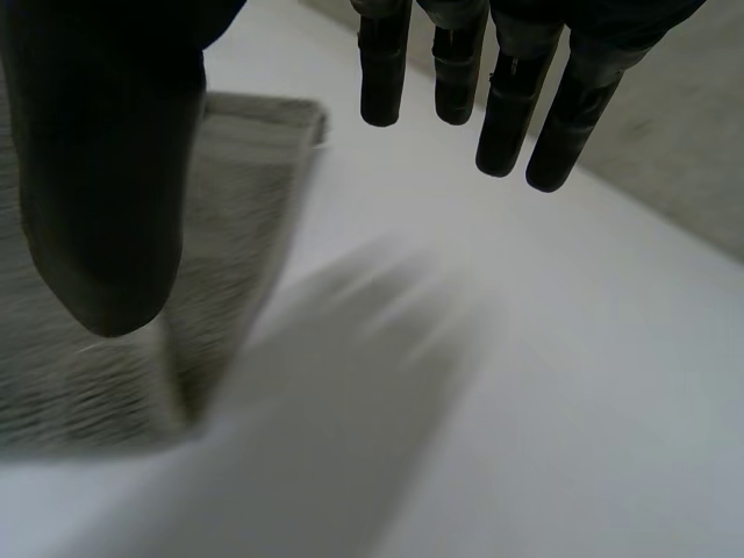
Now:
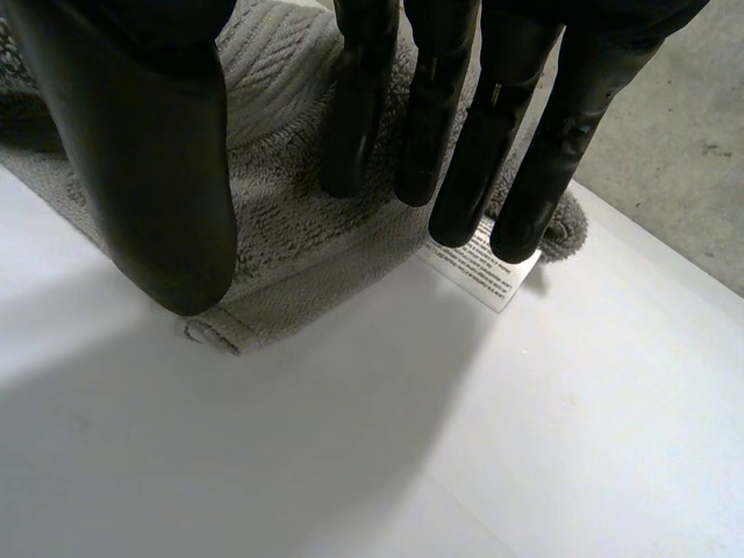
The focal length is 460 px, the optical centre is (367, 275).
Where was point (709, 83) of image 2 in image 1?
out of view
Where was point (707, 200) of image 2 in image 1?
out of view
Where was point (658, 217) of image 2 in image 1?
out of view
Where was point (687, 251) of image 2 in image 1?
out of view
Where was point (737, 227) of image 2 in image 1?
out of view
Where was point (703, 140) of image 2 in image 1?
out of view
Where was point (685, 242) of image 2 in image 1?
out of view
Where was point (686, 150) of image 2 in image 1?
out of view
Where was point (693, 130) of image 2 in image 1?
out of view
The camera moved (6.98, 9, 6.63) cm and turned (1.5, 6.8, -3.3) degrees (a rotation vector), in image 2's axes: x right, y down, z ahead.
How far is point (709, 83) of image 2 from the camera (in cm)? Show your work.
Match in image 1: out of view, so can't triangulate
Depth ≈ 48.0 cm
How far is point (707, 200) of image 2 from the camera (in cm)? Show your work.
Match in image 1: out of view, so can't triangulate
Depth ≈ 51.2 cm
